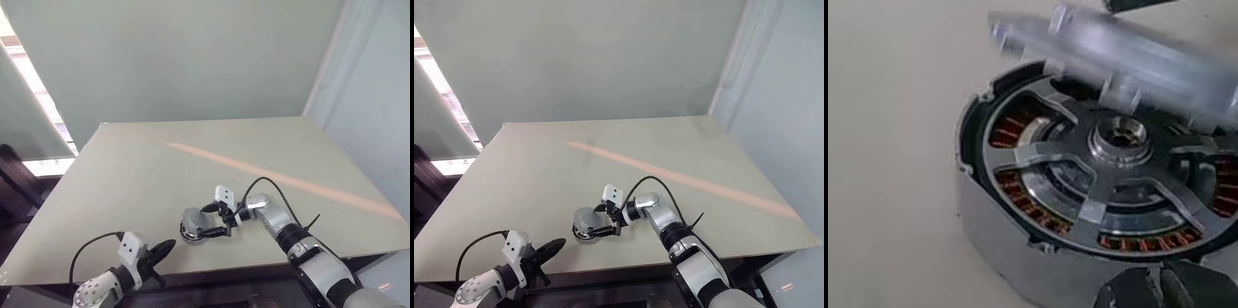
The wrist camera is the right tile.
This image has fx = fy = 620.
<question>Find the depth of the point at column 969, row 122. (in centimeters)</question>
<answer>17.0 cm</answer>
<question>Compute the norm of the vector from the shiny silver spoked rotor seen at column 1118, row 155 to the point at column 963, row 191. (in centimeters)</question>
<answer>4.1 cm</answer>
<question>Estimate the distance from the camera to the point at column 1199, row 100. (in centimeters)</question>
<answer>13.3 cm</answer>
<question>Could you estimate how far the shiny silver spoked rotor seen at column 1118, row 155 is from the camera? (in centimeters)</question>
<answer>15.7 cm</answer>
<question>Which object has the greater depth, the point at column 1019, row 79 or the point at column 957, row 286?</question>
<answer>the point at column 1019, row 79</answer>
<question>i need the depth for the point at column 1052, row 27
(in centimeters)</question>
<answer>14.6 cm</answer>
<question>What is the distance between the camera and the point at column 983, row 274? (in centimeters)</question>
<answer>16.0 cm</answer>
